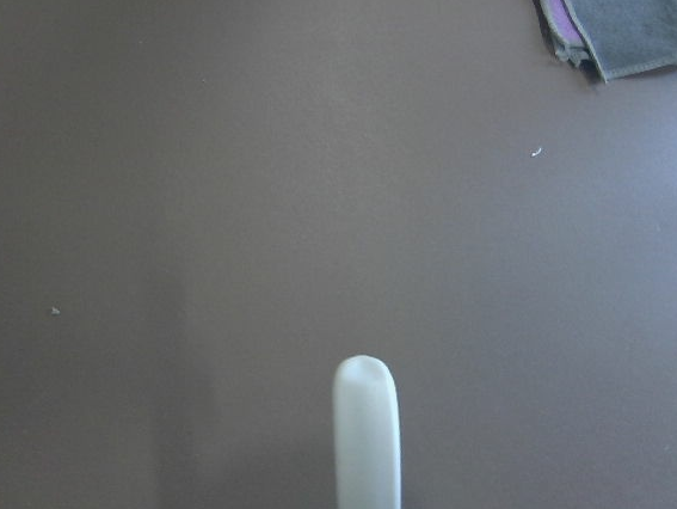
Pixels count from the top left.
Q: In this photo, does the surface at <412, 108> lie less than 7.2 in from the point the shot was taken from? True or false?
A: false
Q: From where the camera is, is the surface at <610, 36> the more distant one compared to the surface at <8, 253>? True or false?
A: true
Q: So how far is the surface at <381, 497> from the surface at <8, 253>? Use inches. A rough figure will do.
A: 7 in
Q: Which is more close to camera, the surface at <449, 136> or the surface at <381, 497>?
A: the surface at <381, 497>
Q: What depth would a depth sensor at the camera report for the surface at <521, 290>? Use inches. A rough figure will do.
A: 12 in
Q: how far apart the surface at <521, 290> and the surface at <412, 108>
Use inches. A rough figure will do.
A: 5 in
